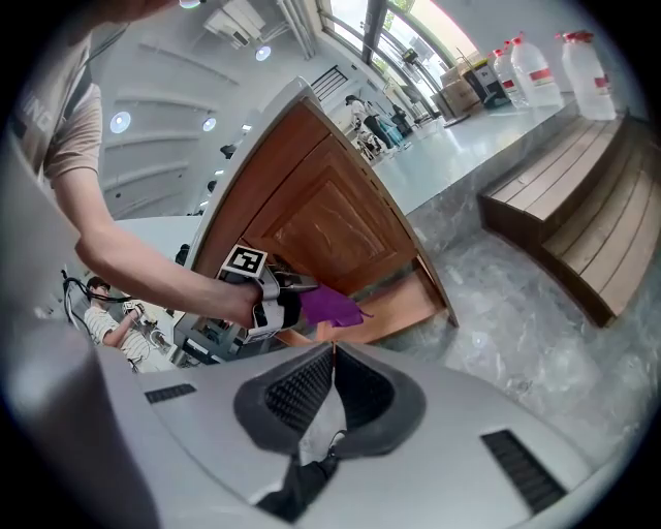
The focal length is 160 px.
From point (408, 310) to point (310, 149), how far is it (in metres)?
0.56

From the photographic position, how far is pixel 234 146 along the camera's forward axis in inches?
41.19

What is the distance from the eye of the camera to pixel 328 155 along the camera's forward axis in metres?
0.22

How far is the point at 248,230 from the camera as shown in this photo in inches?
12.19

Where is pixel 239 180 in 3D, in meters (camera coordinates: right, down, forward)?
(-0.182, -0.166, 0.249)

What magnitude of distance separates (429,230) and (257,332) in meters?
0.77

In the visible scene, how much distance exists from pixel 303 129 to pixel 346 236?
205 mm

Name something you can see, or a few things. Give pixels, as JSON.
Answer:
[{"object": "slatted wooden bench", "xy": [579, 207]}]

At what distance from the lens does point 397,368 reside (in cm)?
6.8

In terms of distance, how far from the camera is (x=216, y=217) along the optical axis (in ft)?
0.96

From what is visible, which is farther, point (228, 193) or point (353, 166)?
point (228, 193)

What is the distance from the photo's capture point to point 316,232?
0.31 meters

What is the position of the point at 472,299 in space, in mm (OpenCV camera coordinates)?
(538, 125, 481)

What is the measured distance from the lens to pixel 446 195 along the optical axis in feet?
1.84

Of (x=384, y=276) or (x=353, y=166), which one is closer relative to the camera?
(x=353, y=166)

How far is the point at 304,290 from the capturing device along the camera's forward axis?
0.31 meters

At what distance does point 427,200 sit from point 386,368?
0.73 m

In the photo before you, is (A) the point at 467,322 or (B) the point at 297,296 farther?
(A) the point at 467,322
